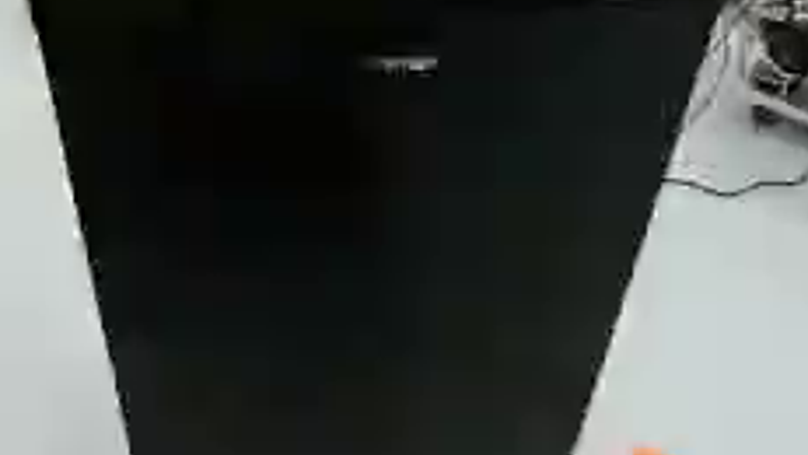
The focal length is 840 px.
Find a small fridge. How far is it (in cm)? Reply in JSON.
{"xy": [365, 68], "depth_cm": 58.1}
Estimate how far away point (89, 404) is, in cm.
130.5
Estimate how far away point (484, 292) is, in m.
0.73
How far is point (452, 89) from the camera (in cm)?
59.5
